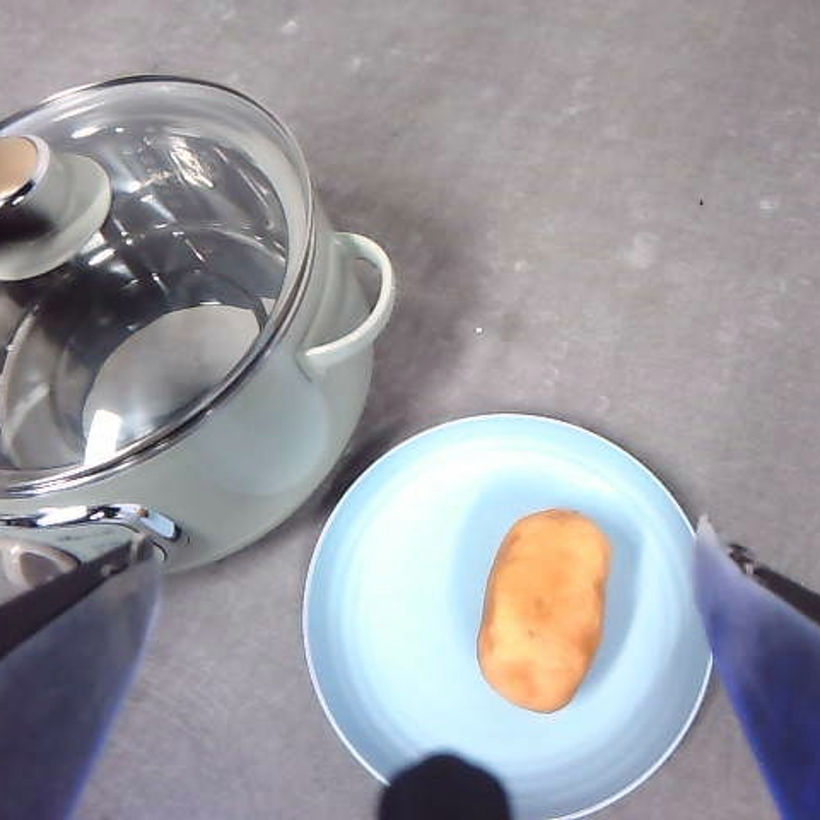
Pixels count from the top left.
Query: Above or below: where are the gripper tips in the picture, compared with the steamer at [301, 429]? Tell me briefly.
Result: The gripper tips appear below the steamer at [301, 429] in the picture.
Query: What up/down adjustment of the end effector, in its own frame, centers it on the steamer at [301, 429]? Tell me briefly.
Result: Shift 7.4 cm down.
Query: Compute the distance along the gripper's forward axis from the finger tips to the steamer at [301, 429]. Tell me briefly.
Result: 23.3 cm forward.
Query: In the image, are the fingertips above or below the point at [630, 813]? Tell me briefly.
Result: In the image, the fingertips are above the point at [630, 813].
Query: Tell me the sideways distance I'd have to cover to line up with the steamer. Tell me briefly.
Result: For the steamer: 6.3 cm left.
